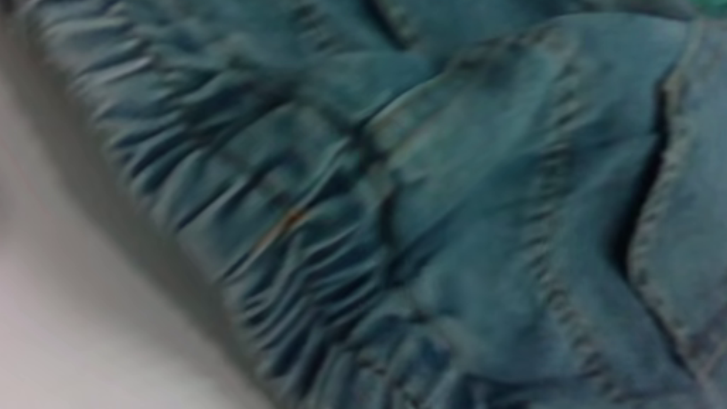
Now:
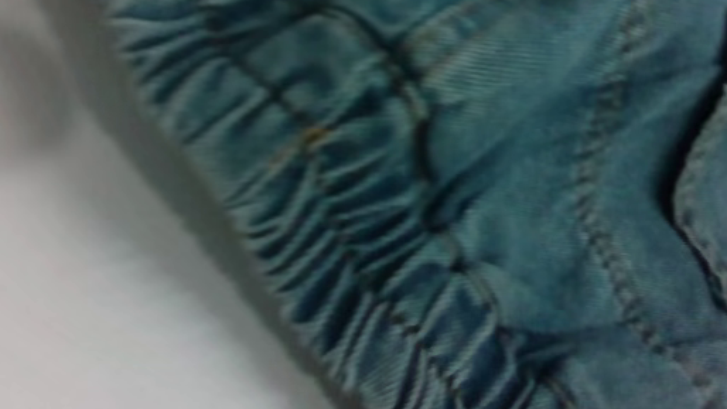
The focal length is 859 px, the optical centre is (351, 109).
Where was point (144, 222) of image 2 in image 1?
[128, 304]
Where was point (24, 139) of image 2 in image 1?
[12, 234]
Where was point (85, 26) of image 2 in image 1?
[63, 126]
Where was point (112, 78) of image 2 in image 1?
[90, 172]
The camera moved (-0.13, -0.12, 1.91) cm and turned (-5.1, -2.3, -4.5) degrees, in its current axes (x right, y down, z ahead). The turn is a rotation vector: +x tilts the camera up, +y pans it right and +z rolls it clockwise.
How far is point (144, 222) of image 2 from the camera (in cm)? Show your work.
Same point in image 1: (128, 304)
Lens distortion: small
Corrected for the turn = (128, 304) rotated by (5.1, 2.3, 4.5) degrees = (156, 207)
Disparity in y = 207 - 222 = -15 px
Pixels from centre = 207 - 109 = 98 px
Depth = (focal length · move down - pixels from centre · move ahead) / disparity = (859 · (-0.12) - 98 · 1.91) / (-15) = (-103.08 - 187.18) / (-15) = -290.26 / (-15) = 19.4 cm
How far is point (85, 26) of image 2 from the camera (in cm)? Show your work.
Same point in image 1: (63, 126)
Lens distortion: small
Corrected for the turn = (63, 126) rotated by (5.1, 2.3, 4.5) degrees = (103, 29)
Disparity in x = 103 - 85 = 18 px
Pixels from centre = 103 - 351 = -248 px
Depth = (focal length · move right - pixels from centre · move ahead) / disparity = (859 · (-0.13) - (-248) · 1.91) / 18 = (-111.67 - (-473.68)) / 18 = 362.01 / 18 = 20.1 cm
